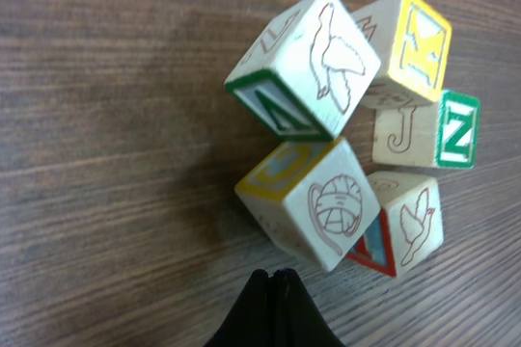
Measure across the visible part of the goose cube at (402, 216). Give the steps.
Actual span: about 3.9 cm
Edge pixels: (388, 274), (414, 174)
Apparent span = sqrt((414 - 388)^2 + (274 - 174)^2) = 103 px
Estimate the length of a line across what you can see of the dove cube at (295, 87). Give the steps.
Actual span: about 4.0 cm
Edge pixels: (263, 122), (354, 25)
Apparent span = sqrt((354 - 263)^2 + (122 - 25)^2) = 133 px
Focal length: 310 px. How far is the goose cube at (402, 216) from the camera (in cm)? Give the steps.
Depth = focal length * actual span / apparent span = 310 * 3.9 / 103 = 11.7 cm
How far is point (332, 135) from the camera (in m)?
0.089
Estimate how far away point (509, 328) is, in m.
0.247
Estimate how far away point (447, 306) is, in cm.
19.1
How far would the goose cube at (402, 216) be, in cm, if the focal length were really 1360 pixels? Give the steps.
Depth = focal length * actual span / apparent span = 1360 * 3.9 / 103 = 51.5 cm
